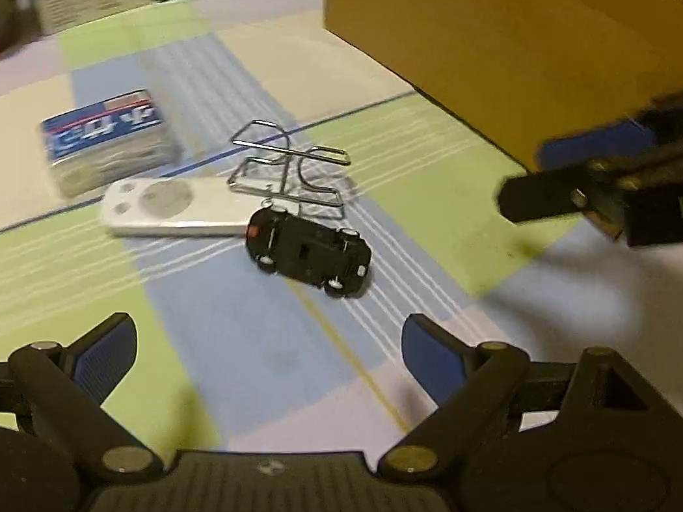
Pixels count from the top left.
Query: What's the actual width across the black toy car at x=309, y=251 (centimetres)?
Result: 3.1 centimetres
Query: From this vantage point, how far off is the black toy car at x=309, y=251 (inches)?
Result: 9.4 inches
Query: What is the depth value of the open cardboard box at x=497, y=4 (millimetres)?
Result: 272 millimetres
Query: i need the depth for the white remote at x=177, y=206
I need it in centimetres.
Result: 27.1 centimetres
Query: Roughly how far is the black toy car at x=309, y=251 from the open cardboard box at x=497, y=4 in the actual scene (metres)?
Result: 0.202 metres
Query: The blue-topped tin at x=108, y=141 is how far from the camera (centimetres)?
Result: 28.2 centimetres
